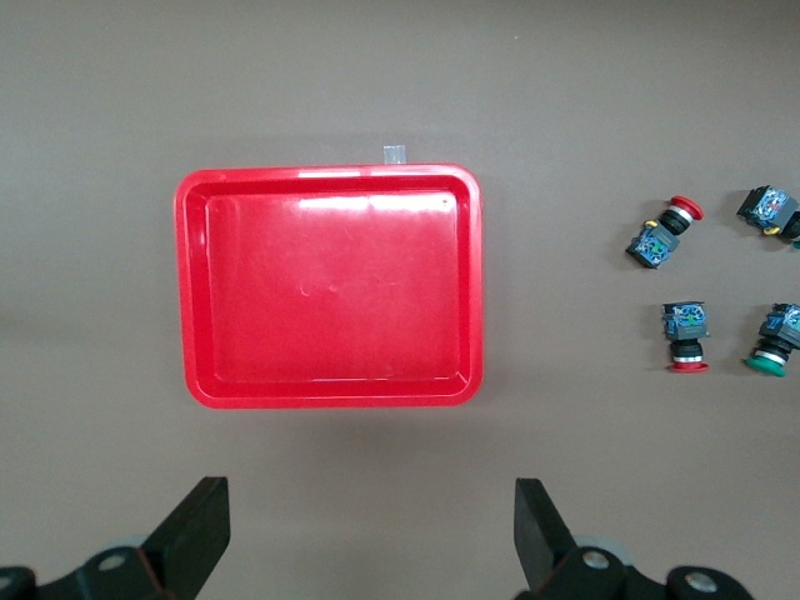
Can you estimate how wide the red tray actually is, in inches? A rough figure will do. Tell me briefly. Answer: It's about 13 inches across.
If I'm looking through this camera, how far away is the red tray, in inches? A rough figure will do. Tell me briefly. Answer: The red tray sits about 22 inches away.
